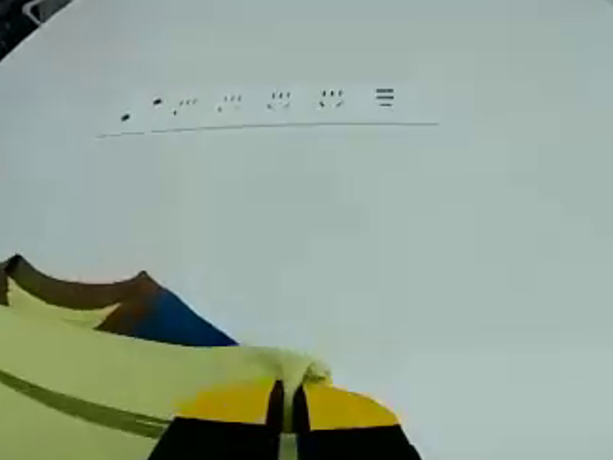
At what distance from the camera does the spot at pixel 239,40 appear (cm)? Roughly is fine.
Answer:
39
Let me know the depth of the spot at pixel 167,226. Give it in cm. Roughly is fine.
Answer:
24
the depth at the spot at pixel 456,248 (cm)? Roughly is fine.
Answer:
20
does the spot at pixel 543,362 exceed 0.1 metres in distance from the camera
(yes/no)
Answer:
yes
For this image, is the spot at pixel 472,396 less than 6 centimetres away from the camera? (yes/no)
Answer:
no
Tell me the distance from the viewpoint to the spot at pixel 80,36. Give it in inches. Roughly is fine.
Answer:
20
